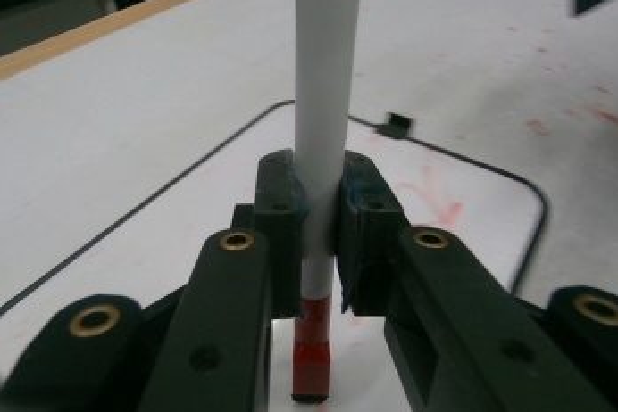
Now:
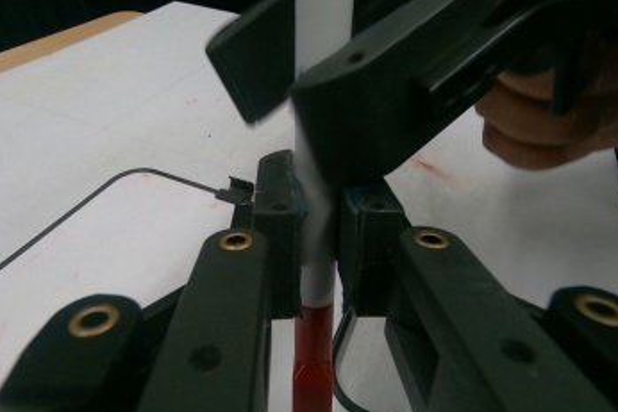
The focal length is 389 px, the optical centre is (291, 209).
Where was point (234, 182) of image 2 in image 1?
[393, 118]
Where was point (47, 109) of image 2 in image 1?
[203, 45]
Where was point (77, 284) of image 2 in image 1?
[251, 197]
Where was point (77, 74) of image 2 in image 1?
[226, 14]
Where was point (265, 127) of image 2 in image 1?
[417, 69]
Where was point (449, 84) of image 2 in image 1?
moved
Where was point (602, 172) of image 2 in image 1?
out of view
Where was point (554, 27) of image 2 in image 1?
out of view
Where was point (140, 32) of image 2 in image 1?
out of view
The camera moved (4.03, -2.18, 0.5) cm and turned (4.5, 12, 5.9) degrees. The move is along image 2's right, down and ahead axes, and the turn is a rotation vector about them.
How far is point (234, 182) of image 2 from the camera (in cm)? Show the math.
Same point in image 1: (393, 118)
Lens distortion: small
Without the rotation = (393, 118) rotated by (-4.5, -12, -5.9) degrees = (301, 147)
Shift in x = 301 − 234 = 67 px
Pixels from centre = 301 − 291 = 10 px
Depth = (focal length × move right − pixels from centre × move ahead) / shift = (389 × 4.03 − 10 × 0.5) / 67 = (1567.67 − 5) / 67 = 1562.67 / 67 = 23.3 cm
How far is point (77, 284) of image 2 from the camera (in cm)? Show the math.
Same point in image 1: (251, 197)
Lens distortion: small
Without the rotation = (251, 197) rotated by (-4.5, -12, -5.9) degrees = (166, 236)
Shift in x = 166 − 77 = 89 px
Pixels from centre = 166 − 291 = -125 px
Depth = (focal length × move right − pixels from centre × move ahead) / shift = (389 × 4.03 − (-125) × 0.5) / 89 = (1567.67 − (-62.5)) / 89 = 1630.17 / 89 = 18.3 cm
